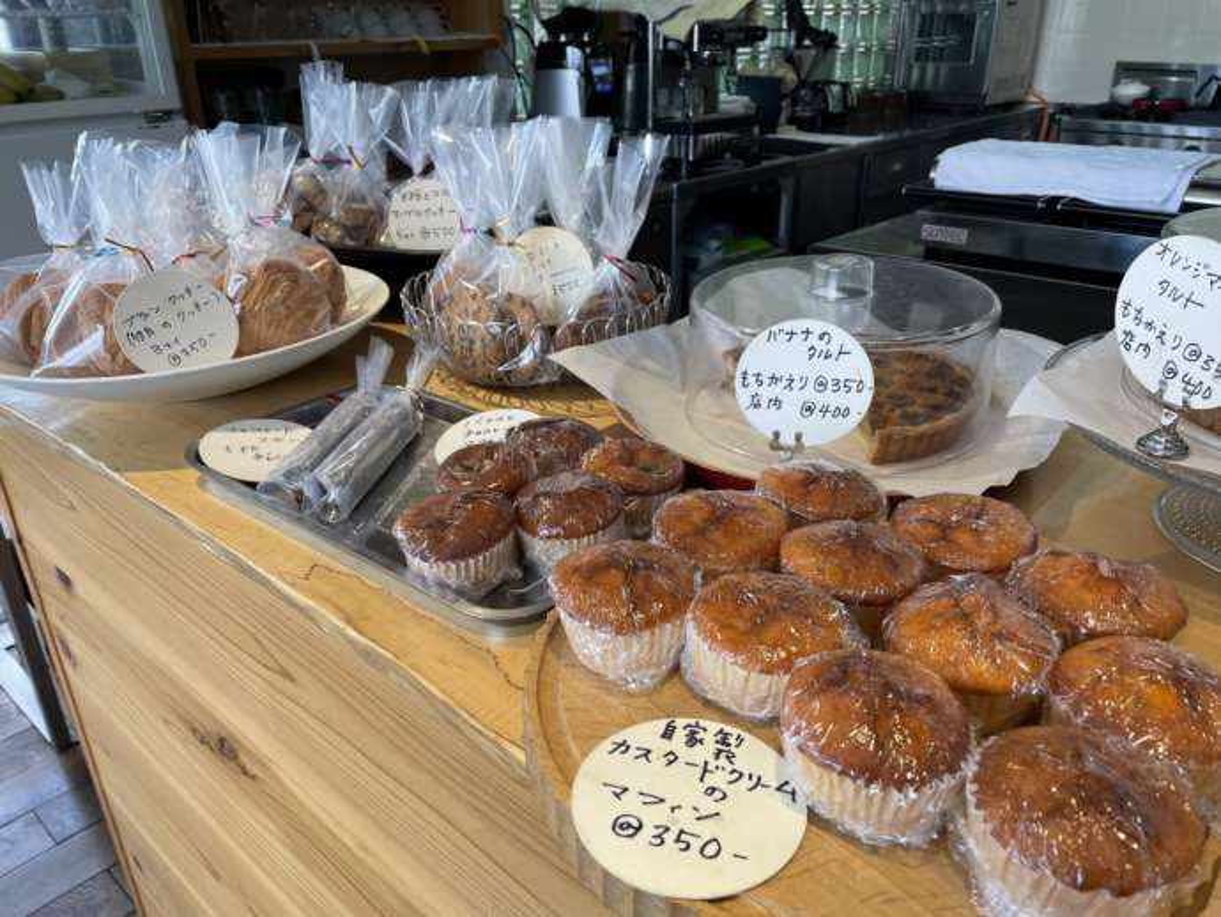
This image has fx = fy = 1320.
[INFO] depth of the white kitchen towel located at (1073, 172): 1.816 m
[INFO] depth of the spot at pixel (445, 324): 1.140 m
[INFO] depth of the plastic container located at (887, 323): 1.095 m
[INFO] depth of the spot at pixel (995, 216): 1.882 m
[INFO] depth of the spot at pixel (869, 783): 0.679 m
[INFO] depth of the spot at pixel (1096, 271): 1.822 m
